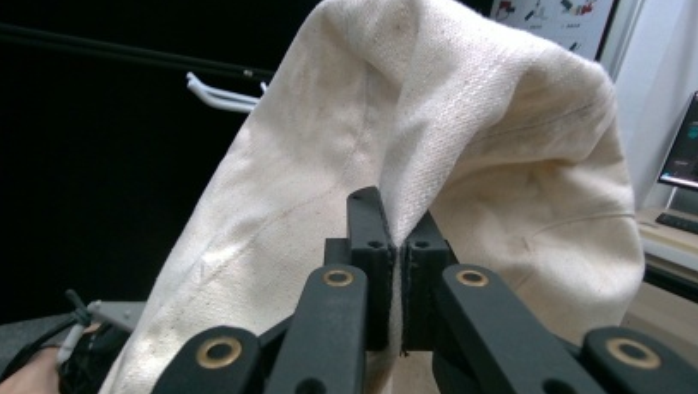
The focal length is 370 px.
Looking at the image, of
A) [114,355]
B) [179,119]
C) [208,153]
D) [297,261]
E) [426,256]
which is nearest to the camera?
[426,256]

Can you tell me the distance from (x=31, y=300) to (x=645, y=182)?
6.883 ft

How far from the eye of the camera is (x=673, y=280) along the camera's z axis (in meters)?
0.87

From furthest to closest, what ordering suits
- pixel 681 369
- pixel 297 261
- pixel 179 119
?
pixel 179 119 → pixel 297 261 → pixel 681 369

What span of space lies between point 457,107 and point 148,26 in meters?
1.15

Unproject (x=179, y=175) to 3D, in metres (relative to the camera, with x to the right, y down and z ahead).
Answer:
(-0.541, -0.069, 1.185)

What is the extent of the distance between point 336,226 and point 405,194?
0.206ft

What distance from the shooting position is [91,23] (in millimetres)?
929

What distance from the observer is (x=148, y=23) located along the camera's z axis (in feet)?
3.24

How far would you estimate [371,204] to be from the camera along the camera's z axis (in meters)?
0.11

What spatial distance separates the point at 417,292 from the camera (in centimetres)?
8.0

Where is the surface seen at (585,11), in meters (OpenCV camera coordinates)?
(0.762, -0.599, 1.186)

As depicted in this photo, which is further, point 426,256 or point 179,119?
point 179,119

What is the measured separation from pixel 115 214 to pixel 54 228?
0.517 feet

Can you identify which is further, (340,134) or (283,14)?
(283,14)

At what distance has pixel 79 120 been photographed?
1.00 metres

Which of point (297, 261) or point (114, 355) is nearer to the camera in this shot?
point (297, 261)

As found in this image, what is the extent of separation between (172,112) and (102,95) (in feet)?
0.59

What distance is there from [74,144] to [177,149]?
261 mm

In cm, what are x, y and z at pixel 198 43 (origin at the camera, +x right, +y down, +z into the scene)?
(-43.4, -44.2, 106.5)

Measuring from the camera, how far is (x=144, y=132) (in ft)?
3.58

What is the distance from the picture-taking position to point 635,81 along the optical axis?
118.1 cm

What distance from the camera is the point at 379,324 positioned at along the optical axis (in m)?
0.08
